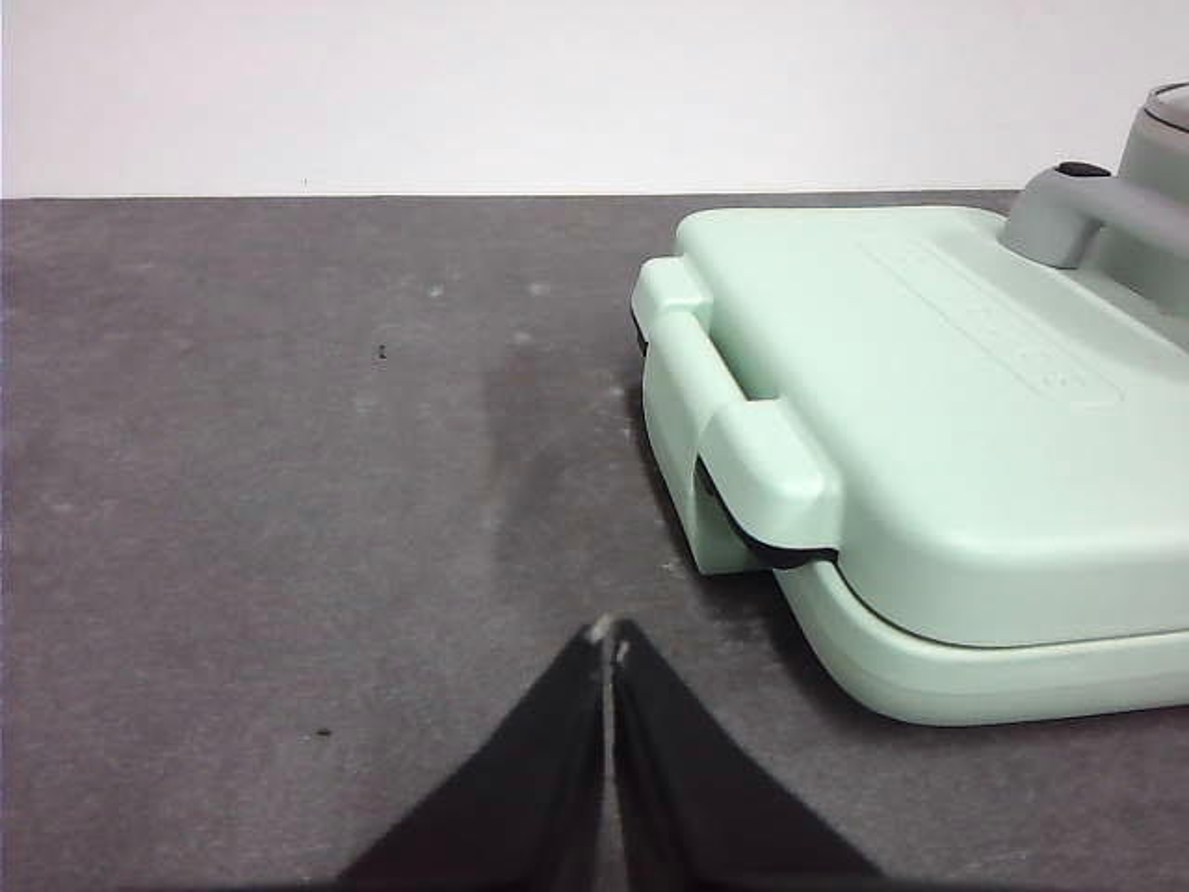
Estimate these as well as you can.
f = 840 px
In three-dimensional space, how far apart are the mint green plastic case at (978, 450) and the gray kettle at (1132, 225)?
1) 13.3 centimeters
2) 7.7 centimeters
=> 1
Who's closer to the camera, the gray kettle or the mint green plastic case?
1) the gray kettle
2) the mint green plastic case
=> 2
